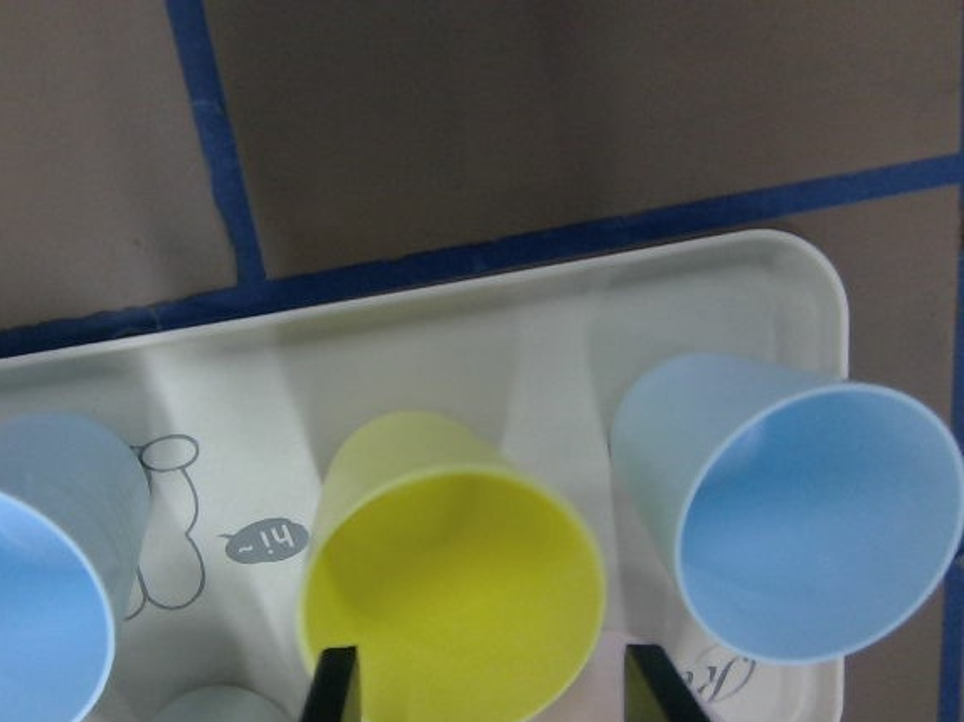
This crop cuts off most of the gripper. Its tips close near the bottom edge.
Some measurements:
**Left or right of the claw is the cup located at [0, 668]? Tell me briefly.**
Looks like left.

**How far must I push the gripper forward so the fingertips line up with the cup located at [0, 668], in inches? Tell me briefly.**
The cup located at [0, 668] is 1.7 inches ahead.

